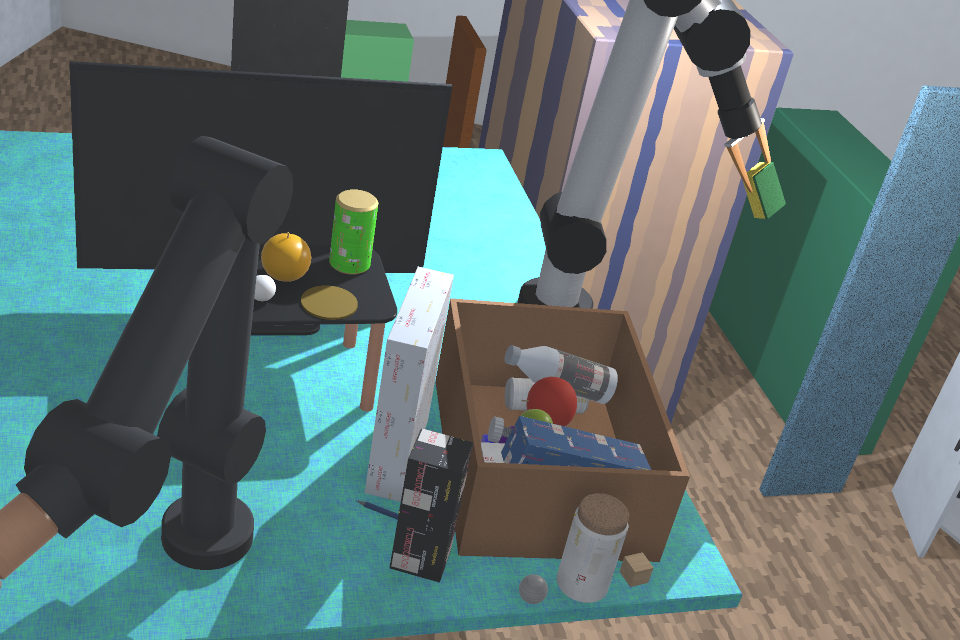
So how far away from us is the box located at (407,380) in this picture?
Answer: 1.60 meters.
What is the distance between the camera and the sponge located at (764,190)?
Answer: 2.07 meters.
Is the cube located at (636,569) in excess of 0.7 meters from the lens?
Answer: Yes.
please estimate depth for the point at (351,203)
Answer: 1.80 meters.
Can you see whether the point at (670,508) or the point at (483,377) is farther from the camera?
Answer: The point at (483,377).
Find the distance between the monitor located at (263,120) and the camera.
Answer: 1.85 meters.
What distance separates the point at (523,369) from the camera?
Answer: 1.85 meters.
